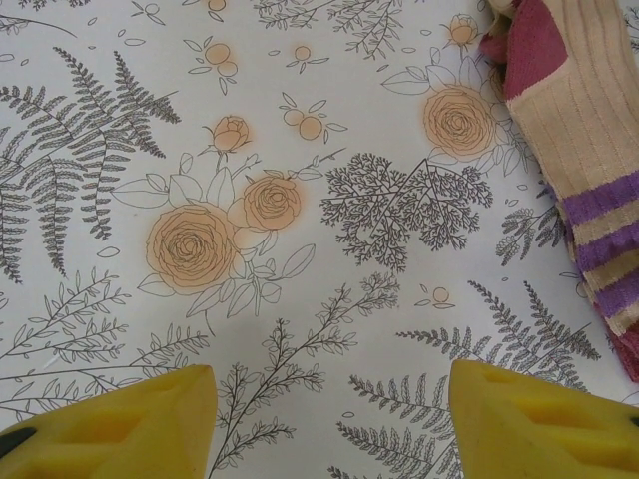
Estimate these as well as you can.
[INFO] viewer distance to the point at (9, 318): 162 millimetres
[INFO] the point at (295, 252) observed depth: 179 millimetres
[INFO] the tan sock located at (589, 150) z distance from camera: 194 millimetres
